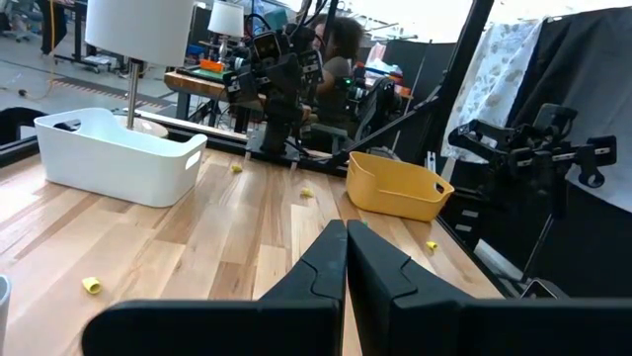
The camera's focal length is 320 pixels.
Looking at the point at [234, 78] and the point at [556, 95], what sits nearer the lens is the point at [234, 78].
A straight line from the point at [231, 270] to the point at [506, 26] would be 2885 mm long.
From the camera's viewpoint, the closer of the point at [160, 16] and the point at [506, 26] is the point at [160, 16].
